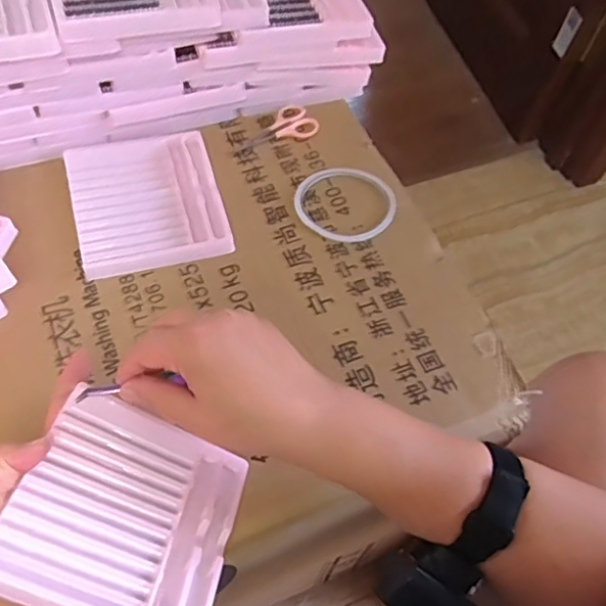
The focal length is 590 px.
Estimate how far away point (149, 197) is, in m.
0.53
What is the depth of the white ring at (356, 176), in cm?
54.1
